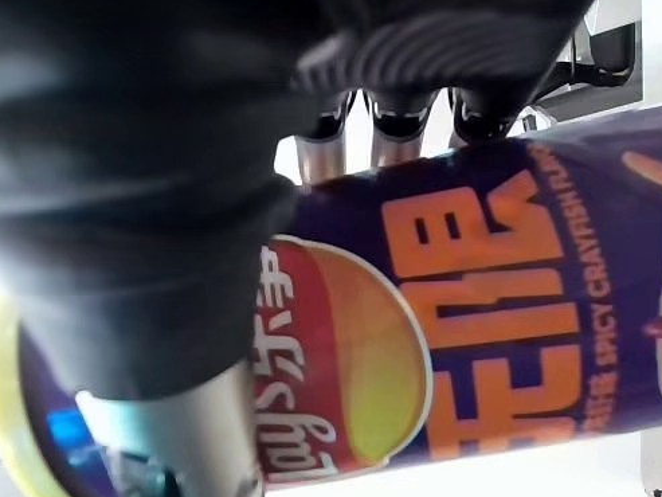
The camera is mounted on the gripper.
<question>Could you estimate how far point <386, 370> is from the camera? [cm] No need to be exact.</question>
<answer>8</answer>
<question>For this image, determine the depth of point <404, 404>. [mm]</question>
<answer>82</answer>
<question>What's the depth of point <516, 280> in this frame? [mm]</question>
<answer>83</answer>
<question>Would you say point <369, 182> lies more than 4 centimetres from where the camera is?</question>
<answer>yes</answer>
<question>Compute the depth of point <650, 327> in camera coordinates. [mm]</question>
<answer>82</answer>
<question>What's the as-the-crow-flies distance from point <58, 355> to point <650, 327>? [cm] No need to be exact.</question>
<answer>11</answer>
